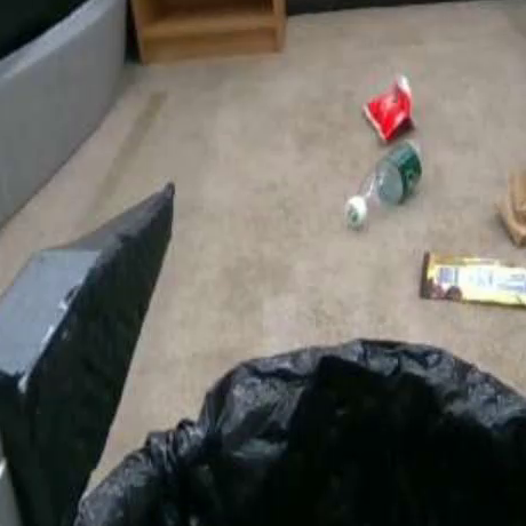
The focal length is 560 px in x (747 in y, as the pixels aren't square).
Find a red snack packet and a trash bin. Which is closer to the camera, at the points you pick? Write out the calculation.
Red snack packet: pixel (390, 109), depth ≈ 112.6 cm
Trash bin: pixel (366, 485), depth ≈ 24.5 cm
Depths: 24.5 < 112.6
Closer to the camera: trash bin
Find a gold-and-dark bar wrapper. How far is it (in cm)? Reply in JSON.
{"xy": [500, 283], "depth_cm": 75.9}
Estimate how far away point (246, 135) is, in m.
1.176
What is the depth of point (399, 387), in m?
0.239
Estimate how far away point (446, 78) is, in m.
1.363
